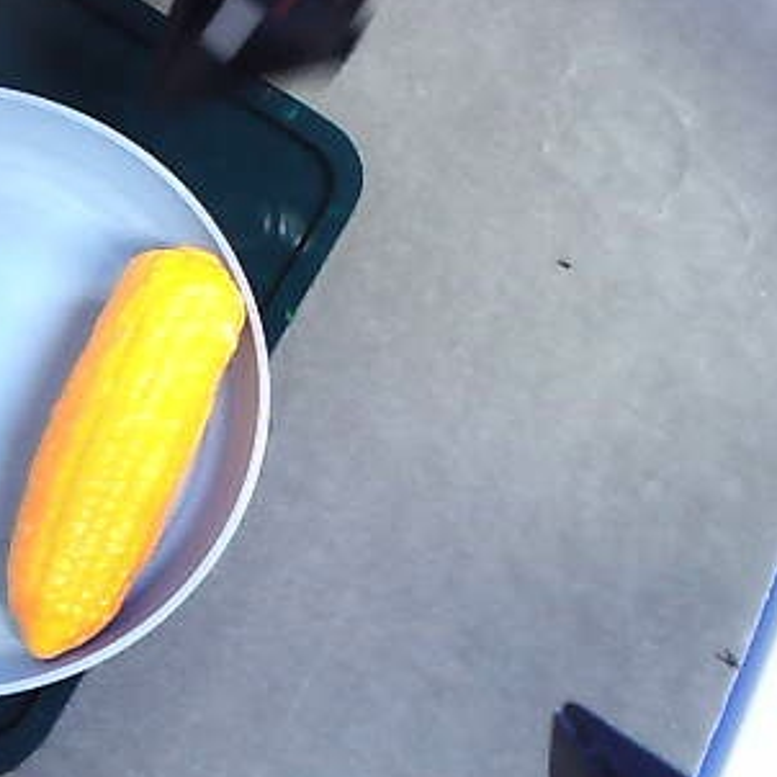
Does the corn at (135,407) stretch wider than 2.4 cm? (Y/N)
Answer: Y
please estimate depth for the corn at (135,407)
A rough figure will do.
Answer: 37 cm
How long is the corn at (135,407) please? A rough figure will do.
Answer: 14 cm
